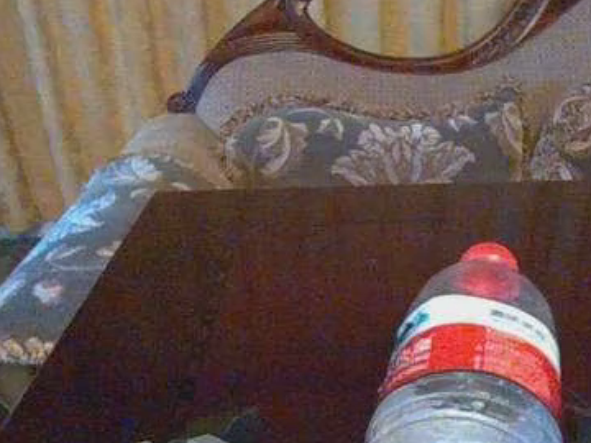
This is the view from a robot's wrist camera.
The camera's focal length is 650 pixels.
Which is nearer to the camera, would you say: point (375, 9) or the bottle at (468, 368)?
bottle at (468, 368)
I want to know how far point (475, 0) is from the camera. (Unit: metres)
2.05
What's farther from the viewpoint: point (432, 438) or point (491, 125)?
point (491, 125)
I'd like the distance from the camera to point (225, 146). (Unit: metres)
1.45
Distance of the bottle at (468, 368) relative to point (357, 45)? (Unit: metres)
2.04
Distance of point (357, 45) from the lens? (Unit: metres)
2.14
